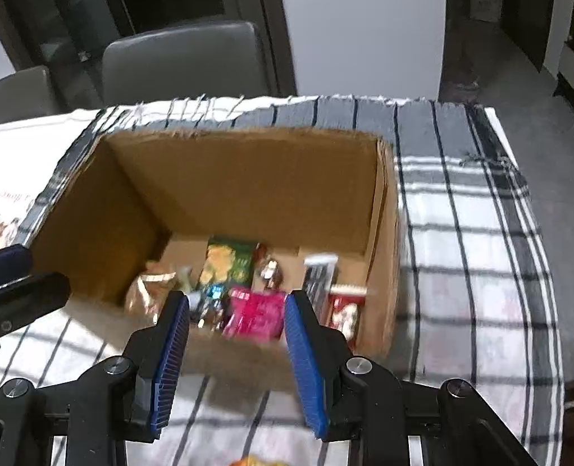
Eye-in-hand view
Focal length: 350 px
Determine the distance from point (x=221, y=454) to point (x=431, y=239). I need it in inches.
It comes to 11.2in.

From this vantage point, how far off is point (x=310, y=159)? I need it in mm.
Looks like 246mm.

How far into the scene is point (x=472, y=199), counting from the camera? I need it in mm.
It's 369mm away.

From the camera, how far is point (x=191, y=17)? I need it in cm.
285.9cm or so.

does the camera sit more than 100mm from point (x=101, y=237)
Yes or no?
yes

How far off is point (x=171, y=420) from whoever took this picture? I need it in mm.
It's 259mm away.

